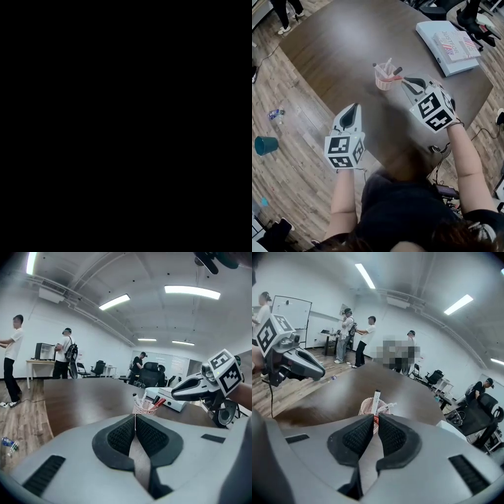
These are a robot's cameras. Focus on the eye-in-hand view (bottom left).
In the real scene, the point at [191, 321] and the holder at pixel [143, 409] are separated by 14.5 ft, point to point.
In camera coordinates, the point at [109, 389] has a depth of 2.0 ft.
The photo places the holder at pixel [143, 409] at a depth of 0.7 ft.
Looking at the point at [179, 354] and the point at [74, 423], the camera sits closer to the point at [74, 423].
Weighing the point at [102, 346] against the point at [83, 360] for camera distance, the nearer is the point at [83, 360].
